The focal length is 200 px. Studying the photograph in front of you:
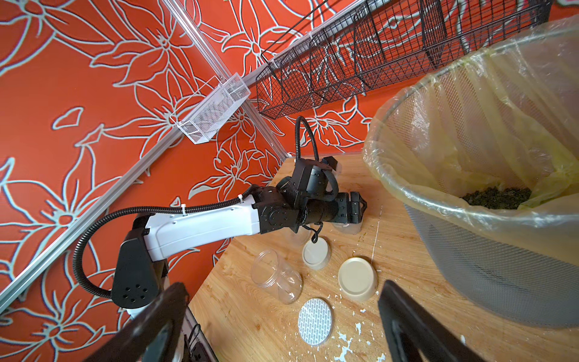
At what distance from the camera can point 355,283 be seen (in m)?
0.441

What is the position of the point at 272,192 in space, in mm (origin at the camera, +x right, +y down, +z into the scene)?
(-24, 30, 423)

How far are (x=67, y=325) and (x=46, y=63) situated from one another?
68.2 cm

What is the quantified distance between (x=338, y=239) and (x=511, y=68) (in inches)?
17.38

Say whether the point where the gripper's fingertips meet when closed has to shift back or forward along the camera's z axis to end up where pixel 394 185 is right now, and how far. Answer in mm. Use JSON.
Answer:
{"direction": "forward", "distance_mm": 129}

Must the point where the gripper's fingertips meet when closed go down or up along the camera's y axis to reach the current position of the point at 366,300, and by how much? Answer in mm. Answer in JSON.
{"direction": "down", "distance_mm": 189}

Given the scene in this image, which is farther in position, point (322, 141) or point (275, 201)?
point (322, 141)

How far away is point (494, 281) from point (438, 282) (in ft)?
0.256

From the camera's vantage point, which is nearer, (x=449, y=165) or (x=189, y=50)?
(x=449, y=165)

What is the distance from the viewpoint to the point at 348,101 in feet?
2.114

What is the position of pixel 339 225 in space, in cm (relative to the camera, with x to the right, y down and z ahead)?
(16.1, 13.0, 58.1)

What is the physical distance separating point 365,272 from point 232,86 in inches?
27.34

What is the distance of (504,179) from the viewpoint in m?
0.363

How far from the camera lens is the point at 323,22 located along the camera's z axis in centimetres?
50.9

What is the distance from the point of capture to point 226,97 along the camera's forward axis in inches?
28.88

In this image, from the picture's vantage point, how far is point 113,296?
29.3 centimetres

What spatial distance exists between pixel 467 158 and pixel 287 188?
336mm

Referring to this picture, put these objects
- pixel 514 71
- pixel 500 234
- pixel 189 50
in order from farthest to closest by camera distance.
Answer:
pixel 189 50 → pixel 514 71 → pixel 500 234

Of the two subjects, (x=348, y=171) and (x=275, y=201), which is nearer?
(x=275, y=201)

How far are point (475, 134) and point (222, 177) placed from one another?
79.7 centimetres

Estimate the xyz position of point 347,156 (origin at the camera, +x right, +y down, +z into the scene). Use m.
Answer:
(0.242, -0.071, 0.763)

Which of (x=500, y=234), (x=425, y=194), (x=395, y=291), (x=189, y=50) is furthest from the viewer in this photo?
(x=189, y=50)

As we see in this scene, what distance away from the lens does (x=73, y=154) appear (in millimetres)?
576

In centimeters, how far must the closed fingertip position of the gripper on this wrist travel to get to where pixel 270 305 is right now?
53.1

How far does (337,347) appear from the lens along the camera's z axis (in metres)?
0.399

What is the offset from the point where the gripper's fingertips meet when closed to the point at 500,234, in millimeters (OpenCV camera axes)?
(166, -9, 60)

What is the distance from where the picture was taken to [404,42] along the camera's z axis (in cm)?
45.1
